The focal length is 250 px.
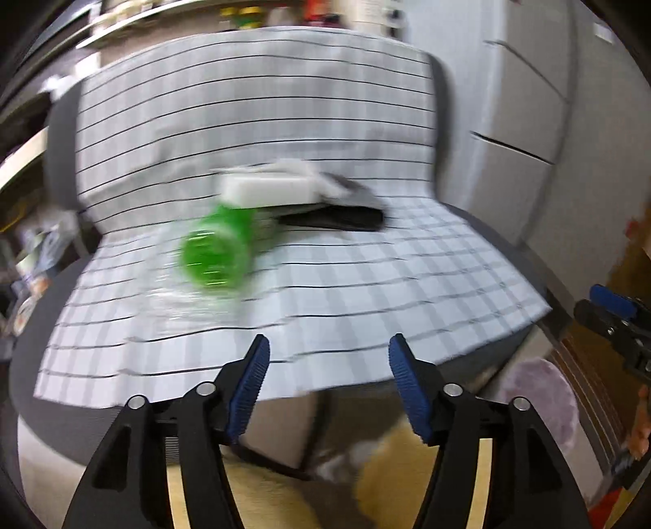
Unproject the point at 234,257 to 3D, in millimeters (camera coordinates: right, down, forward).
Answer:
(-86, -18, 222)

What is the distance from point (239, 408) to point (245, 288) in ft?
0.63

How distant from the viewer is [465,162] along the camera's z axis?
0.52 metres

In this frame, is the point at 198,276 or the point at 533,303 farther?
the point at 533,303

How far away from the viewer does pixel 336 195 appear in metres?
0.30

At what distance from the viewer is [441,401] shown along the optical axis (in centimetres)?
6.7

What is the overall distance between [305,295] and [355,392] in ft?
0.35

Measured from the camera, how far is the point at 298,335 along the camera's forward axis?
0.690 ft

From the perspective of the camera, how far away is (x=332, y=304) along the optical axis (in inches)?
9.54

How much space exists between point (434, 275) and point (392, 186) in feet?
0.84

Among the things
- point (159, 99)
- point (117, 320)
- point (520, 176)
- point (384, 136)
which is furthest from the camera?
point (520, 176)

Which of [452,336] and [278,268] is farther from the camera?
[278,268]

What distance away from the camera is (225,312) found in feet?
0.74

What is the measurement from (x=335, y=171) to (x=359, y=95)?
15.5cm

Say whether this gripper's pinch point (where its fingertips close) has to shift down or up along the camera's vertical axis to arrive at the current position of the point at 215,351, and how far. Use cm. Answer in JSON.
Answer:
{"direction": "down", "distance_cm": 2.8}

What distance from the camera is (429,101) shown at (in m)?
0.39

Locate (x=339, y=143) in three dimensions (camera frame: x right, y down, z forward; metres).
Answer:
(0.021, -0.237, 0.399)

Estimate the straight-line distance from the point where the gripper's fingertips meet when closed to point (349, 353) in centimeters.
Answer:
8.0

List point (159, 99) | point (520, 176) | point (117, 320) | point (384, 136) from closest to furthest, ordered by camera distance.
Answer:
point (117, 320) < point (159, 99) < point (384, 136) < point (520, 176)

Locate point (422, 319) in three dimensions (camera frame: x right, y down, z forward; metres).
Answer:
(0.095, 0.042, 0.236)

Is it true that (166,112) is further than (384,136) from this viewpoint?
No

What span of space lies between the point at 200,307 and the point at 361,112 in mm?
403

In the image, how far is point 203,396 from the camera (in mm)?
67

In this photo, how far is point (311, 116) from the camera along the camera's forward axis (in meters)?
0.36

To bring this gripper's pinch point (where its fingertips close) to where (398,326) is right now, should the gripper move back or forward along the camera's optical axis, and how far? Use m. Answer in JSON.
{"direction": "forward", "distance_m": 0.098}

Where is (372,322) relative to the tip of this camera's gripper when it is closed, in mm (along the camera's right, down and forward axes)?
(43, 7, 101)

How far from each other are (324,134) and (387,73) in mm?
185
